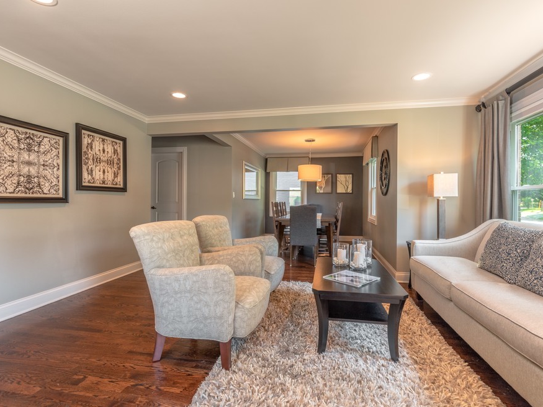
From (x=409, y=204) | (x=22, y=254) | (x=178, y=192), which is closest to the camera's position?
(x=22, y=254)

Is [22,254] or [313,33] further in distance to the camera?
[22,254]

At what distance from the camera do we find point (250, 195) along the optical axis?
6.45m

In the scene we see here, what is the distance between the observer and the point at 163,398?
1.42 m

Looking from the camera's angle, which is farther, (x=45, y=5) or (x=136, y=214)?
(x=136, y=214)

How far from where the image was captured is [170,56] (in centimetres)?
241

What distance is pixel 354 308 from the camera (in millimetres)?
1856

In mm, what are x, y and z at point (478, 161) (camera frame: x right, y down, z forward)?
(2411, -494, 3029)

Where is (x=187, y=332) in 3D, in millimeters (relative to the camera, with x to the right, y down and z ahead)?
(-508, 790, 1662)

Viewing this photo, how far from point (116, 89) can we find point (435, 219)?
4.14 metres

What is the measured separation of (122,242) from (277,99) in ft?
9.35

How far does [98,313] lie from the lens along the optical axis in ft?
8.26

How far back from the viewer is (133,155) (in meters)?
3.93

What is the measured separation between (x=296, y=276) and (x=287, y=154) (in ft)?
14.6

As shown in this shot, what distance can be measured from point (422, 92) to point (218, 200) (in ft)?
12.4

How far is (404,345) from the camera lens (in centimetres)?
181

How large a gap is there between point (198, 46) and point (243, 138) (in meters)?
3.44

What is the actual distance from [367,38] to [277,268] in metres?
2.11

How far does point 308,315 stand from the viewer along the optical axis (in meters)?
2.29

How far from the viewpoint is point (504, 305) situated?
1.40m

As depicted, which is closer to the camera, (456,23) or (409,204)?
(456,23)

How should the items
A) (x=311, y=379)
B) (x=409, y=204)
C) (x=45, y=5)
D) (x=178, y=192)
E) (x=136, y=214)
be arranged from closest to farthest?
(x=311, y=379), (x=45, y=5), (x=409, y=204), (x=136, y=214), (x=178, y=192)

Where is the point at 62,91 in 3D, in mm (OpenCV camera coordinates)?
(-2221, -1198, 2960)
